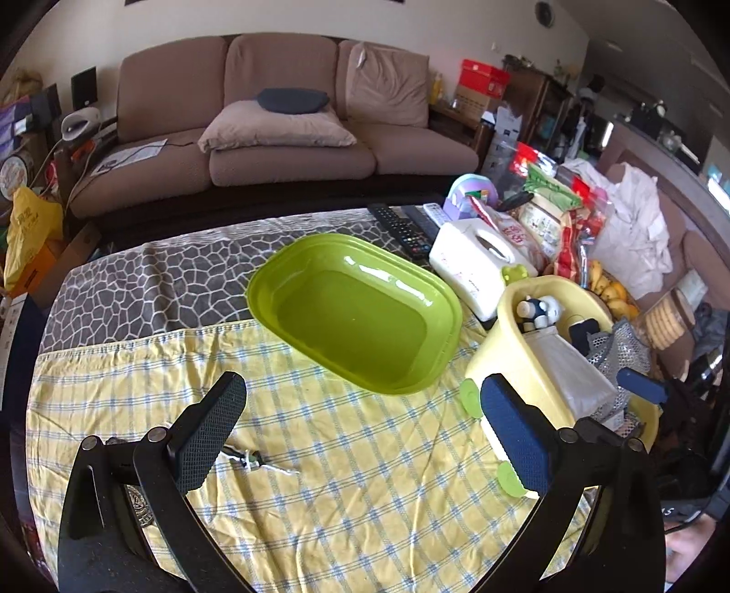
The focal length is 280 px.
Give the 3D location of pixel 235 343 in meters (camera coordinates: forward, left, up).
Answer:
(0.335, 0.165, -0.064)

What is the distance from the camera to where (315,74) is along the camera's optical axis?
114.6 cm

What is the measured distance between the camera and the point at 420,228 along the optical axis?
588 mm

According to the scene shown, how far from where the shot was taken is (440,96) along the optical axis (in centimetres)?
159.4

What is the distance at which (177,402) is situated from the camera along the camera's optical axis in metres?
0.26

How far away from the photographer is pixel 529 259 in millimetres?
476

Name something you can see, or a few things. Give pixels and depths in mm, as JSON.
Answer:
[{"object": "sofa", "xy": [293, 164], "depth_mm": 872}, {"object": "pale yellow basket", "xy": [516, 365], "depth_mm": 228}, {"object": "lime-green tub", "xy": [356, 315], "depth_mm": 404}, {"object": "grey patterned cloth", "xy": [160, 283], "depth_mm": 369}, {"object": "yellow checked cloth", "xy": [320, 456], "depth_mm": 261}, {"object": "white tissue box", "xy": [475, 265], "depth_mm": 413}]

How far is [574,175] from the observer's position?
506 mm

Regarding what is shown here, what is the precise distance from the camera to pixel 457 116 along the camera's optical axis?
4.318 ft

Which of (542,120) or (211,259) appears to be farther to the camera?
(542,120)

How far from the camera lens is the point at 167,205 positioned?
0.79 m

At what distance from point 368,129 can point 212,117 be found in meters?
0.79

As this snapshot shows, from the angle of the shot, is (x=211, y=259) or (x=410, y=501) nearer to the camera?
(x=410, y=501)

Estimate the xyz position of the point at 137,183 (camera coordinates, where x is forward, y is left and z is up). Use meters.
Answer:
(0.672, 0.766, 0.375)

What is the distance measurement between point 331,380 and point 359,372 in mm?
36

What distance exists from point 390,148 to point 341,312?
93.7 centimetres

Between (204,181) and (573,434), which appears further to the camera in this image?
(204,181)

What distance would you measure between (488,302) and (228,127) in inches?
35.90
